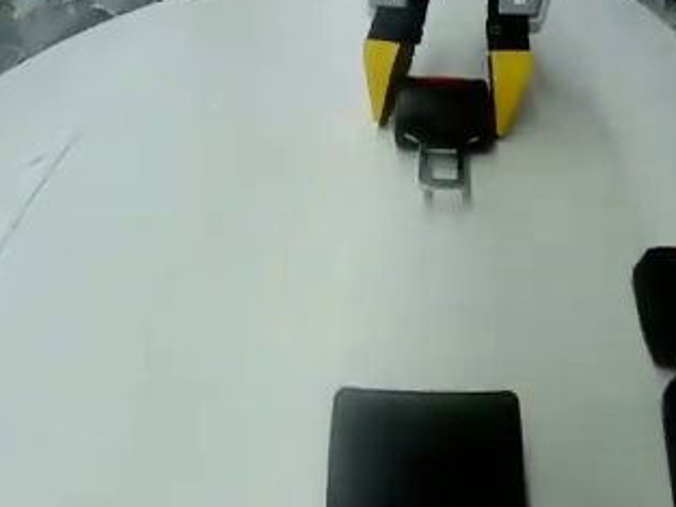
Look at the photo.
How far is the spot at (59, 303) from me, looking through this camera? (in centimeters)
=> 21 cm
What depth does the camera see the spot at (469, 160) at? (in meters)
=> 0.23 m
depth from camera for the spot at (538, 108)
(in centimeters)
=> 26 cm
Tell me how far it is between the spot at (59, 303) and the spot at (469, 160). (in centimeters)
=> 22 cm
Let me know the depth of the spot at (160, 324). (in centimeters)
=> 18 cm
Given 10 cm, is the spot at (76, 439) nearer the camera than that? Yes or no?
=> no
